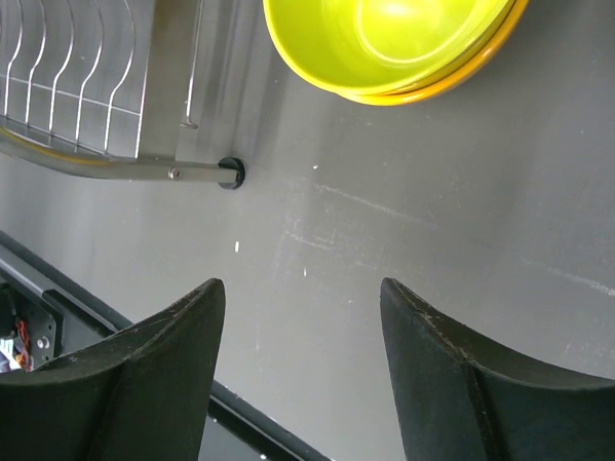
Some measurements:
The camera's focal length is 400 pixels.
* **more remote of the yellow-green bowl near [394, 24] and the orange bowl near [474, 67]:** The yellow-green bowl.
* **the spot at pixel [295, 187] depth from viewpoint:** 275 millimetres.
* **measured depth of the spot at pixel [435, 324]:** 98 millimetres.
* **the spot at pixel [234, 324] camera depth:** 317 millimetres.
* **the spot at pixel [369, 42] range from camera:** 213 millimetres.
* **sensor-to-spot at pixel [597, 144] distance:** 186 millimetres.
